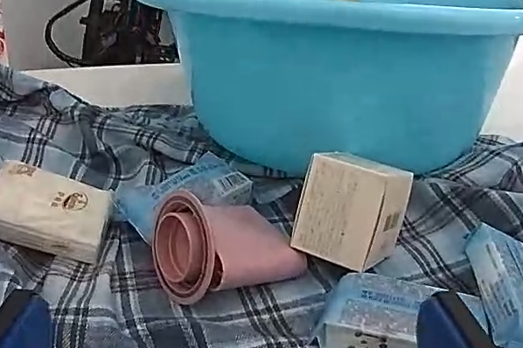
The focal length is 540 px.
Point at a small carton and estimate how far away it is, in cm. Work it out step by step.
Location: (352, 211)
Opposite edges: (335, 265), (365, 160)
Apparent size = sqrt((365 - 335)**2 + (265 - 160)**2) = 109 px
Actual size ~ 5.5 cm
Distance from the camera = focal length * actual size / apparent size = 540 * 5.5 / 109 = 27.2 cm
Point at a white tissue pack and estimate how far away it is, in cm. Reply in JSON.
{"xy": [48, 211], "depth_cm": 28.4}
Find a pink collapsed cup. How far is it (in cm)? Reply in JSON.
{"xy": [214, 246], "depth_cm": 24.6}
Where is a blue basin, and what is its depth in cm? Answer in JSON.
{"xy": [345, 71], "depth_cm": 28.1}
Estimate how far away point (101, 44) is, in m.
1.471
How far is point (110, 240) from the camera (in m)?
0.308
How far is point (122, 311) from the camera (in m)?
0.261
